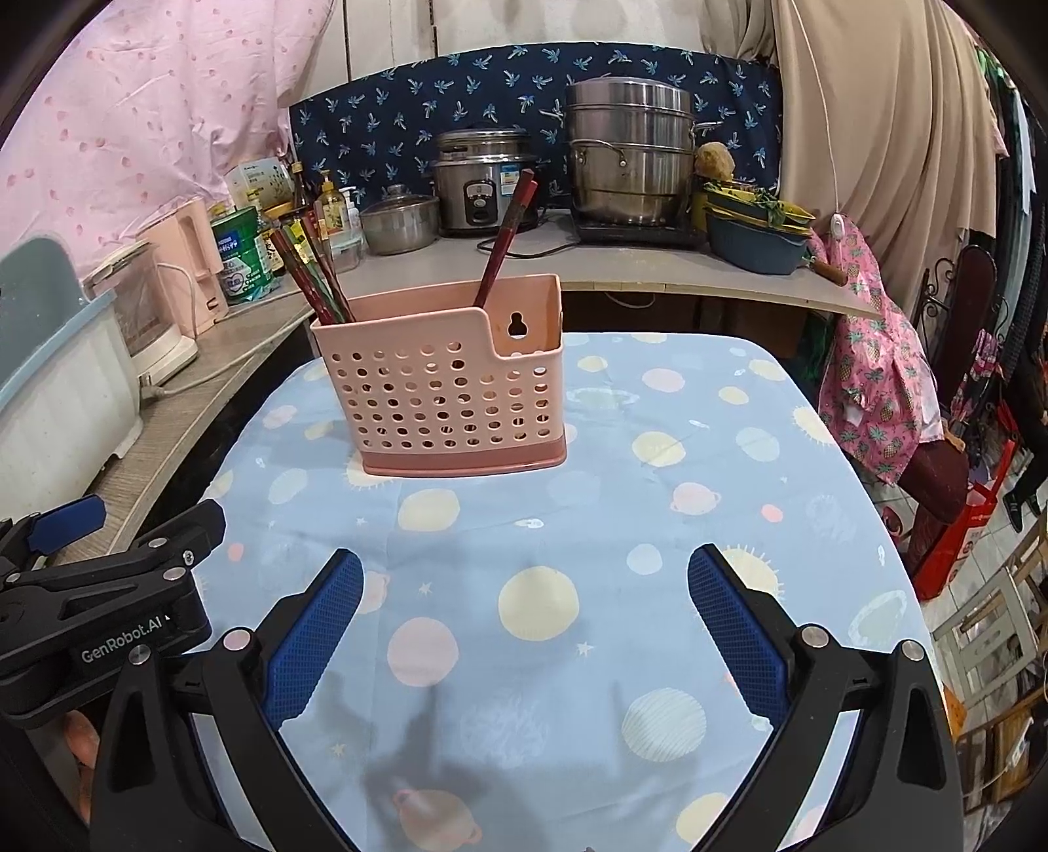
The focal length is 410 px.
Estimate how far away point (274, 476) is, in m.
0.357
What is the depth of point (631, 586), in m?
0.253
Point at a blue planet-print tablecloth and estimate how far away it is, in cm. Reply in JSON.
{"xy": [655, 492], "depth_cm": 31.1}
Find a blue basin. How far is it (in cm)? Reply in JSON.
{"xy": [752, 236], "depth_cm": 60.0}
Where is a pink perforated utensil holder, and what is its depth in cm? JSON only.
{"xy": [452, 392], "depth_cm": 29.4}
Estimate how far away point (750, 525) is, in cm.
27.6
